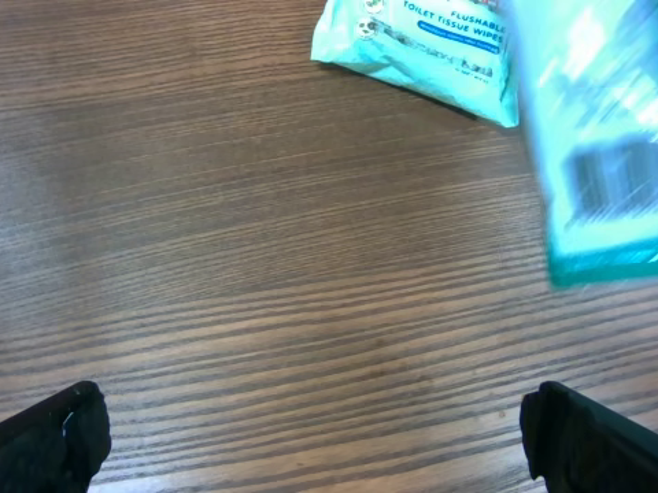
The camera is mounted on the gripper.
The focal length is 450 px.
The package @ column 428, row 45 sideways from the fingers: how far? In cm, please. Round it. 6 cm to the right.
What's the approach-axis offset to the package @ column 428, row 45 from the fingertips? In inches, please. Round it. 8 in.
